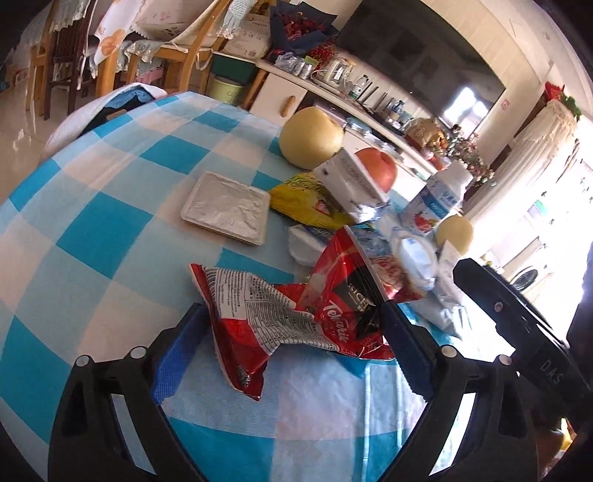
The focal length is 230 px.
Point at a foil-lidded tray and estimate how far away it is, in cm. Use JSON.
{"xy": [226, 213], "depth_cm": 16.3}
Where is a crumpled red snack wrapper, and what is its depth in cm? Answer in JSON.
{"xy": [267, 319], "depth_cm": 10.6}
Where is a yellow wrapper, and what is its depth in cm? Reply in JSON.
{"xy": [304, 204], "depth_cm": 18.6}
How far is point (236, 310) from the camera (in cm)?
10.3
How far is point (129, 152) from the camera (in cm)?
16.0
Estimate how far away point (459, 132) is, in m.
1.211
